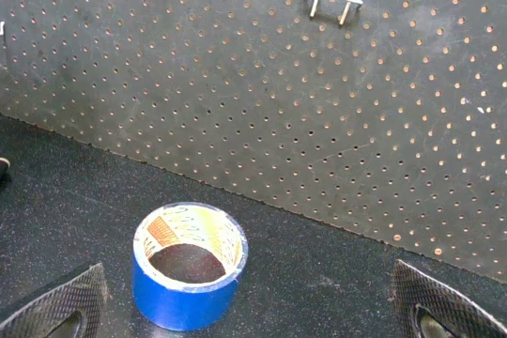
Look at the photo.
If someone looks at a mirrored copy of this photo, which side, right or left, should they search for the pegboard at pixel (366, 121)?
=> left
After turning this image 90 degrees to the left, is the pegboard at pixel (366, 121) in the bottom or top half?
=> top
